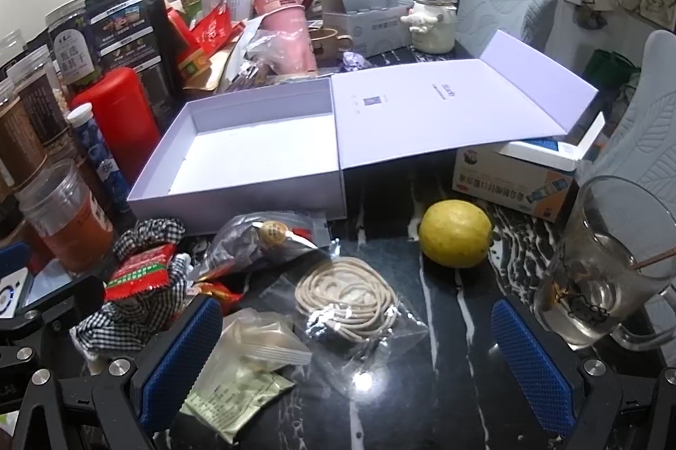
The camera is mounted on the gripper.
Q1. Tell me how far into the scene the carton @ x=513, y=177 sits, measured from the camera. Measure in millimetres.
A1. about 287 millimetres

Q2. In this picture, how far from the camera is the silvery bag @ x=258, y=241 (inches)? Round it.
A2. about 10 inches

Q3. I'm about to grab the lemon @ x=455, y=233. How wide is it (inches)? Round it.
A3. about 2 inches

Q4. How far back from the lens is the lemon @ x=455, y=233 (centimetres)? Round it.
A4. about 23 centimetres

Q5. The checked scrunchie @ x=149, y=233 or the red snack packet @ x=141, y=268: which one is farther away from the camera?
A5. the checked scrunchie

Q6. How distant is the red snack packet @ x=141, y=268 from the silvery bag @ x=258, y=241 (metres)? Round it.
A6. about 0.10 metres

